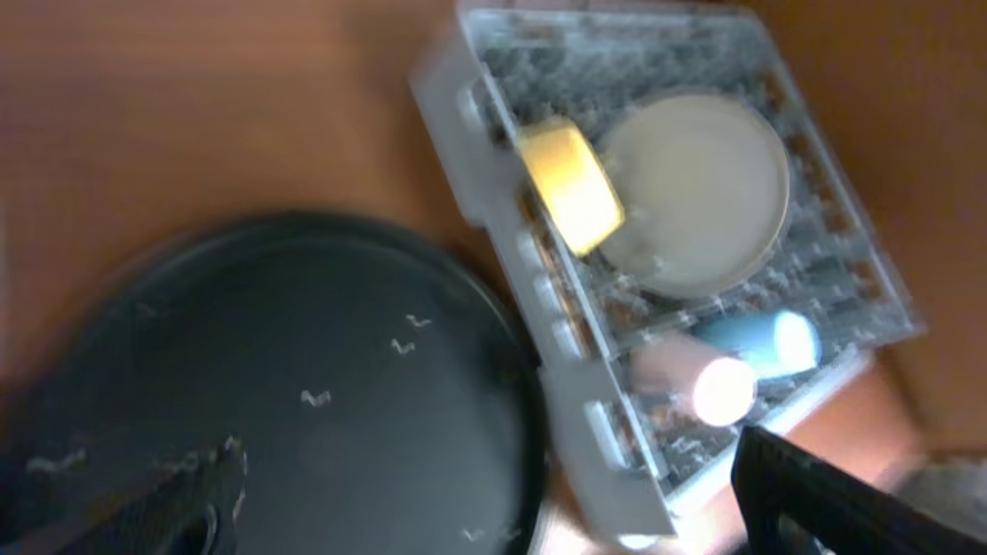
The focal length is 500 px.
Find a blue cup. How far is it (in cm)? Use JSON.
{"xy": [756, 339], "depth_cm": 46.9}
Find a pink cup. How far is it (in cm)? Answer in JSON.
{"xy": [696, 381], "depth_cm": 41.3}
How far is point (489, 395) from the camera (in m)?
0.44
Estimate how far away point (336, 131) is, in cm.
44.5
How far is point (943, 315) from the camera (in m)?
0.67
